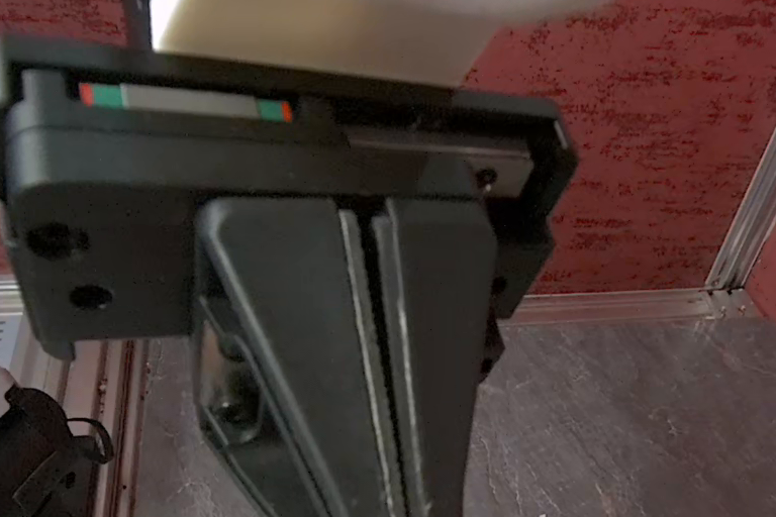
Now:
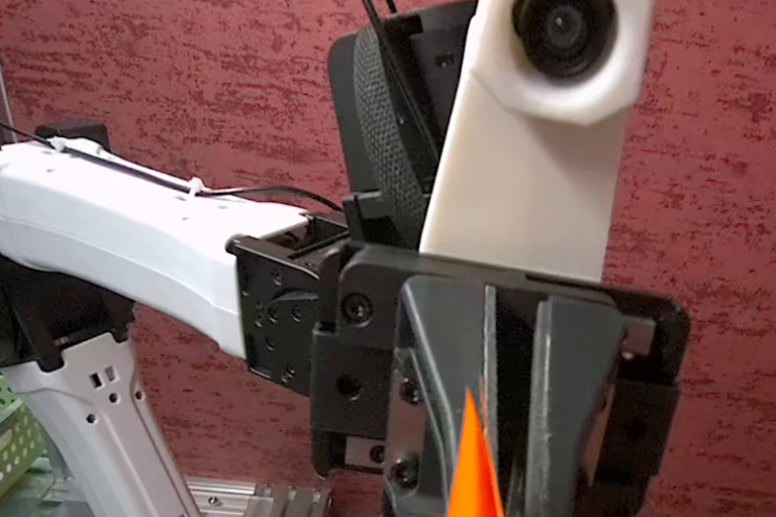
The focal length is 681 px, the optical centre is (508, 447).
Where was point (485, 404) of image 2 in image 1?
moved
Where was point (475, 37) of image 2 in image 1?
moved
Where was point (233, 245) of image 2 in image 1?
moved
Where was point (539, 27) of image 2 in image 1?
moved
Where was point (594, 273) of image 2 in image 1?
moved
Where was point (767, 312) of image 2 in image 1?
out of view
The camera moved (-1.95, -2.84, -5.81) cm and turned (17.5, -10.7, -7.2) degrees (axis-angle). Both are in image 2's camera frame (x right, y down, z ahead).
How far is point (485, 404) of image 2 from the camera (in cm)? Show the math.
In image 1: it moved, so can't triangulate
Depth ~ 13.4 cm
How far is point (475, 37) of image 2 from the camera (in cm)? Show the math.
In image 1: it moved, so can't triangulate
Depth ~ 14.3 cm
